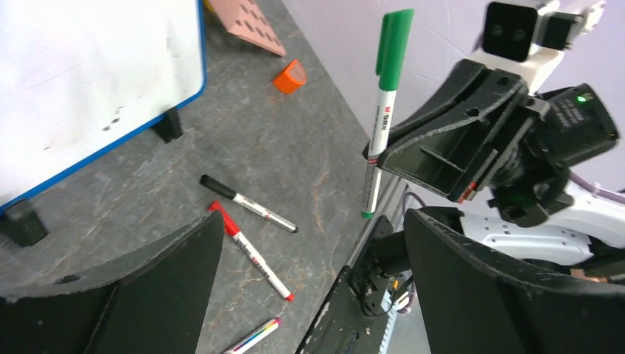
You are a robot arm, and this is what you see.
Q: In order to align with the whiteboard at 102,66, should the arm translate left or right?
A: left
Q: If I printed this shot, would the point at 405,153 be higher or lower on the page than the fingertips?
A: Higher.
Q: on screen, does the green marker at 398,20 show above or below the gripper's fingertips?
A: Above.
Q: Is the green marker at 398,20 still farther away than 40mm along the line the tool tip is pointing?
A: Yes.
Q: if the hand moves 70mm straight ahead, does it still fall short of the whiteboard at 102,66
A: Yes.
